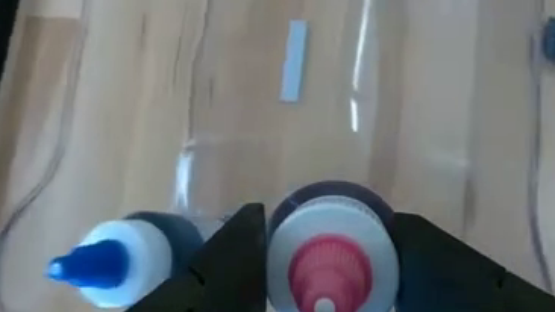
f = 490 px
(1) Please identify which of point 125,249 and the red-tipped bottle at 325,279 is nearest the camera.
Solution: the red-tipped bottle at 325,279
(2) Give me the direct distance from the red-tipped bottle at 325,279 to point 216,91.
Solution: 184 millimeters
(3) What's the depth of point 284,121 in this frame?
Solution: 251 millimeters
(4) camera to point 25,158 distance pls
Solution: 287 millimeters
